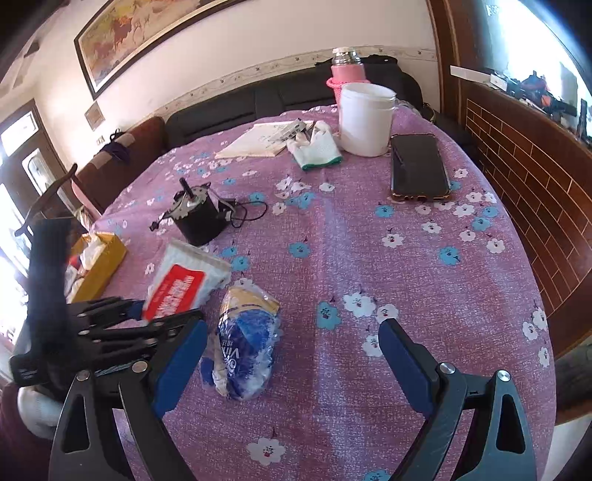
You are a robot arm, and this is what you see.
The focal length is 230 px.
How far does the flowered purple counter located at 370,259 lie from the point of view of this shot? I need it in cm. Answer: Around 20.4 cm.
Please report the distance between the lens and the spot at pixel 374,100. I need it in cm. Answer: Around 24.4 cm.
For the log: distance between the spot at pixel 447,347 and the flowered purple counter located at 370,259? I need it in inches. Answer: Around 4.2 in.
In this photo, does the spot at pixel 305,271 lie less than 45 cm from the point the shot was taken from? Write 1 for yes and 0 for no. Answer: 1
